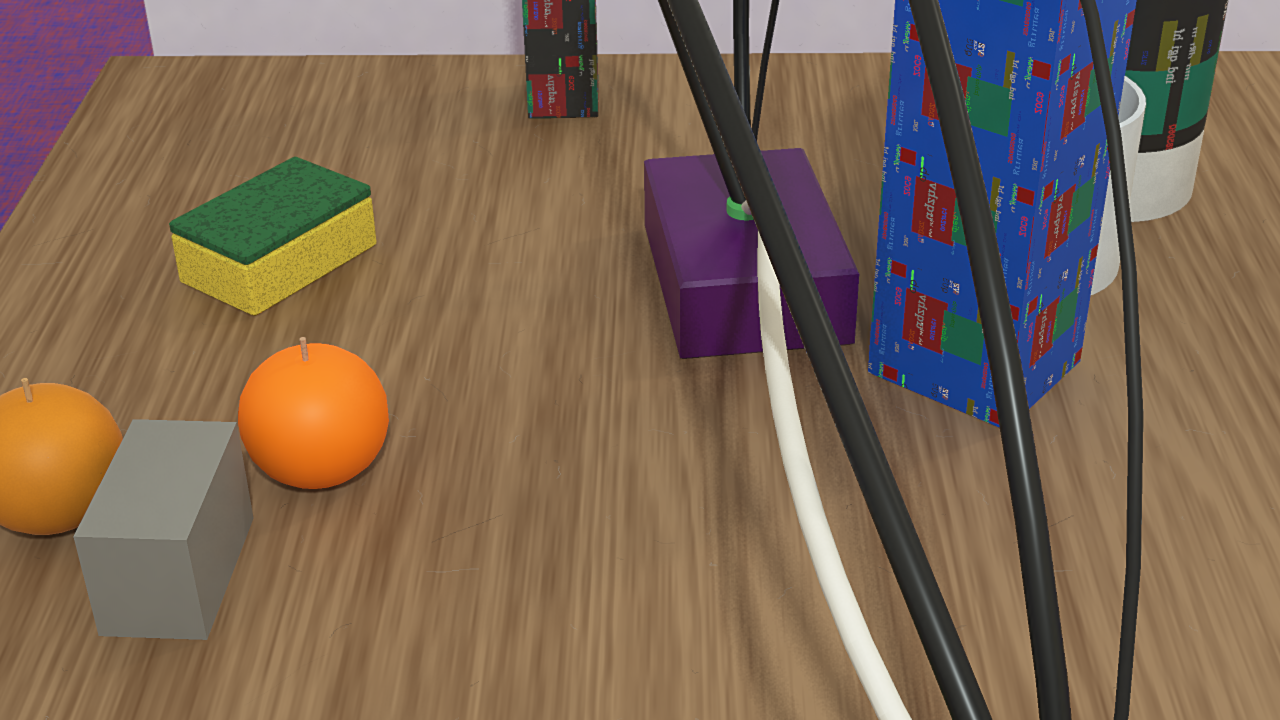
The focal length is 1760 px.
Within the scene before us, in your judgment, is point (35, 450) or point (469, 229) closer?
point (35, 450)

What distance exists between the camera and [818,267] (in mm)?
796

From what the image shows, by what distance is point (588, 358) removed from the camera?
31.99 inches

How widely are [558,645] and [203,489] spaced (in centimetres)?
14.5

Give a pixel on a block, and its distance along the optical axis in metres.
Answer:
[165,529], 0.639 metres

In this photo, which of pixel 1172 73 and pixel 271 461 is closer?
pixel 271 461

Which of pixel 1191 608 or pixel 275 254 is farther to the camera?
pixel 275 254

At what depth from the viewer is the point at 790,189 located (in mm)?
856

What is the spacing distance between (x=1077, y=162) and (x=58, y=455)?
421 millimetres

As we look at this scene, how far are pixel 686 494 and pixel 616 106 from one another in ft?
1.187

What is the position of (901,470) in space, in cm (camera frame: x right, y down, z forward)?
(11.0, 4.6, 74.1)

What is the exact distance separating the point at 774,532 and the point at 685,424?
8.1 centimetres

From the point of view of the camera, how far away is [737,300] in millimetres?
795

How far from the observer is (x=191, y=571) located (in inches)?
25.29

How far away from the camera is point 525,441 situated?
761mm

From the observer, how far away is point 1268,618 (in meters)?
0.664

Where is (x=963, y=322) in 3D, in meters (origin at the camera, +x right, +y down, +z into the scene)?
(0.138, -0.016, 0.750)

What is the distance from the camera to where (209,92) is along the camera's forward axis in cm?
104.9
